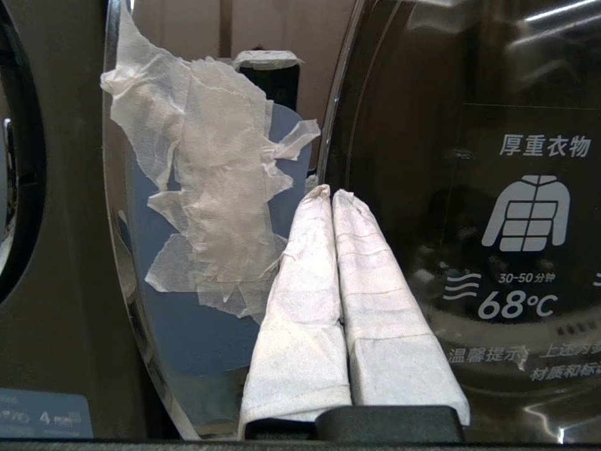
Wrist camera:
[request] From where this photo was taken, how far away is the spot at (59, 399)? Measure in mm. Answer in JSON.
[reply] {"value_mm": 474}
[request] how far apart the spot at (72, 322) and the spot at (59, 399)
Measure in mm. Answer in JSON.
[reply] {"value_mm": 123}
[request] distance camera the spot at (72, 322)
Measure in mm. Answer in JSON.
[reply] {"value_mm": 425}
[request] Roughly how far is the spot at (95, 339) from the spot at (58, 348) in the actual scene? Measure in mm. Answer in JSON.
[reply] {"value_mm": 44}
